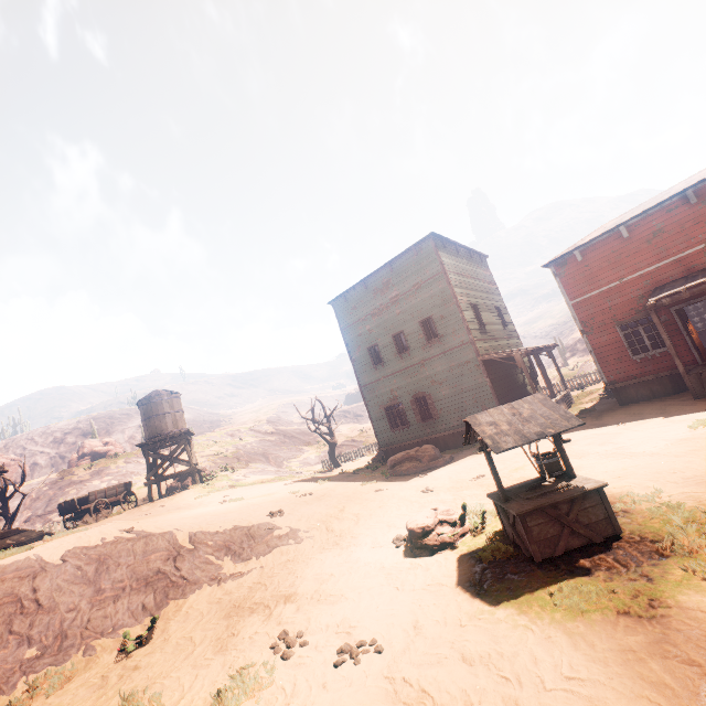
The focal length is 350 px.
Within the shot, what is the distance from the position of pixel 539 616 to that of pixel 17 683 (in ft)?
32.1

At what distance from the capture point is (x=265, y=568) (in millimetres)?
9375

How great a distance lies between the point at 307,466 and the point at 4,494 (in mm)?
22610

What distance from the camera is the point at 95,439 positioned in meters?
40.6

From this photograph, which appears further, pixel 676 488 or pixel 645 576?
pixel 676 488

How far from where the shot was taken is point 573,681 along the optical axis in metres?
3.32

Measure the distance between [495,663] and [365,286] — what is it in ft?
64.4

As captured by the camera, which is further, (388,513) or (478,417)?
(388,513)

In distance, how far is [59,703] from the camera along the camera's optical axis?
6055mm

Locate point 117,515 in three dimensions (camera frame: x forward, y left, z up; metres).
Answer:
(18.62, 12.43, -8.58)

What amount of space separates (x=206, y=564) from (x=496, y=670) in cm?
839

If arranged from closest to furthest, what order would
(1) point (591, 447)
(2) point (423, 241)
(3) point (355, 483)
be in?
(1) point (591, 447) → (3) point (355, 483) → (2) point (423, 241)

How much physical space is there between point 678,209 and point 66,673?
72.8 ft

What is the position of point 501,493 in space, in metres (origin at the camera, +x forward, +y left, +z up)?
(6.17, -2.59, -2.46)

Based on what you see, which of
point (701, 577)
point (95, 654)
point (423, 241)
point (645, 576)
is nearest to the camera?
point (701, 577)

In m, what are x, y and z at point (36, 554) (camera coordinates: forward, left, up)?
(9.38, 8.39, -5.35)

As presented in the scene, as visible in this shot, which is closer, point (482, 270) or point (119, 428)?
point (482, 270)

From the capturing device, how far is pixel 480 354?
1766 cm

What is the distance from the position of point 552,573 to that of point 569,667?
5.84ft

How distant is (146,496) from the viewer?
25.3m

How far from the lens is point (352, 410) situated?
66438 millimetres

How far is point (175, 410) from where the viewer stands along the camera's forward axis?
2284 cm

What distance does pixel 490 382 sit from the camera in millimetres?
17391
